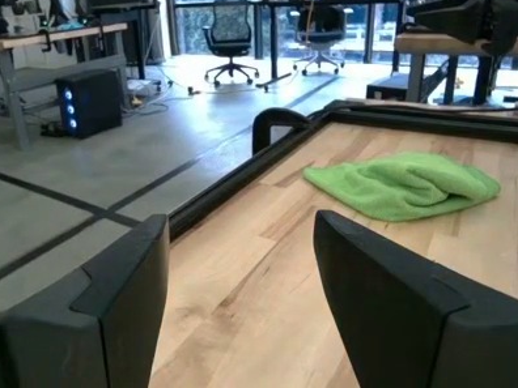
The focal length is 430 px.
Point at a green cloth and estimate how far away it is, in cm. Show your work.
Pixel: (410, 186)
Endpoints: (336, 197), (486, 174)
Apparent size = sqrt((486 - 336)^2 + (197 - 174)^2) = 152 px
True size: about 17.2 cm
Distance = focal length * true size / apparent size = 430 * 17.2 / 152 = 48.7 cm
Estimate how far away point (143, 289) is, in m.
0.078
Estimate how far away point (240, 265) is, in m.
0.406
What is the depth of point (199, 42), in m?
5.740
